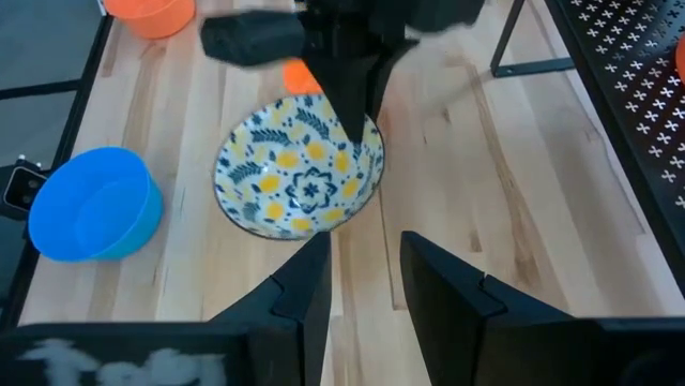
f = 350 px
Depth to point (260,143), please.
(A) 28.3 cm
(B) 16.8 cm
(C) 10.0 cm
A
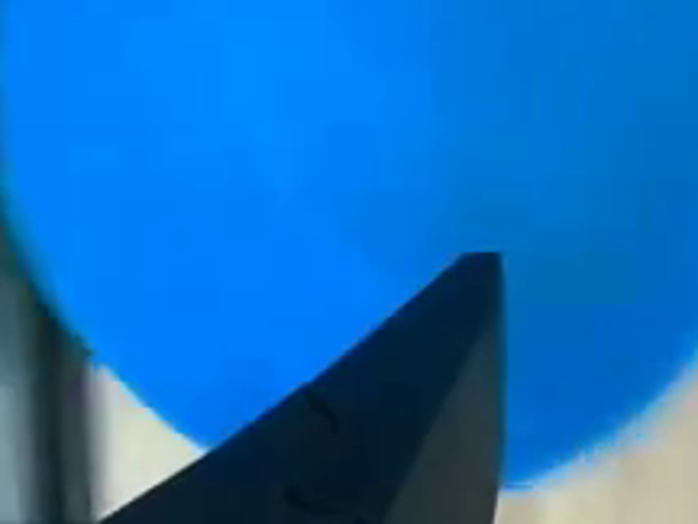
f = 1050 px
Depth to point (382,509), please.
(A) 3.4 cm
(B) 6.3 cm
B
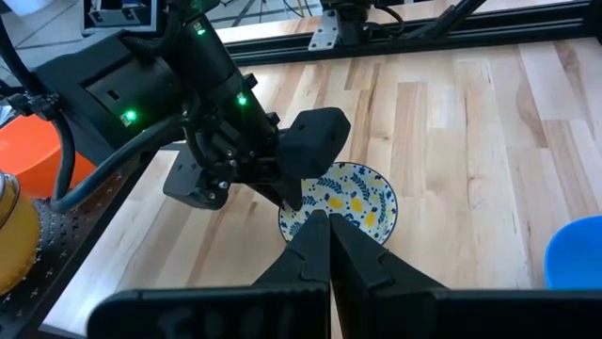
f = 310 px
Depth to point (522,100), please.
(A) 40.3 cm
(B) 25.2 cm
A
